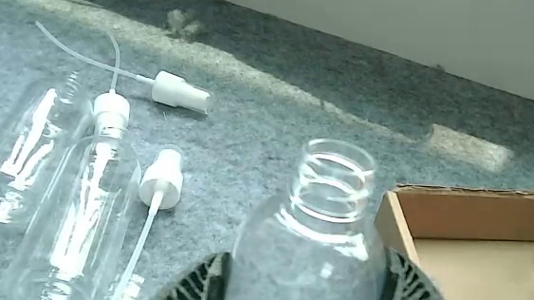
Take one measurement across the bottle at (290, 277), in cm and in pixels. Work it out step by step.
Actual size ≈ 4.2 cm
Opposite edges: (231, 265), (377, 295)
Apparent size = √((377 − 231)² + (295 − 265)²) = 149 px
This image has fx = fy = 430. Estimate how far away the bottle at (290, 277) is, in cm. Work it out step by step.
Distance from the camera = focal length × actual size ÷ apparent size = 430 × 4.2 ÷ 149 = 12.1 cm
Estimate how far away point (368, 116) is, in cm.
35.2
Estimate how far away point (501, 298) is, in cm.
24.2
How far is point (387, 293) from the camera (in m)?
0.12
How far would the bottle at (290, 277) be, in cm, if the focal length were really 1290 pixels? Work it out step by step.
Distance from the camera = focal length × actual size ÷ apparent size = 1290 × 4.2 ÷ 149 = 36.4 cm
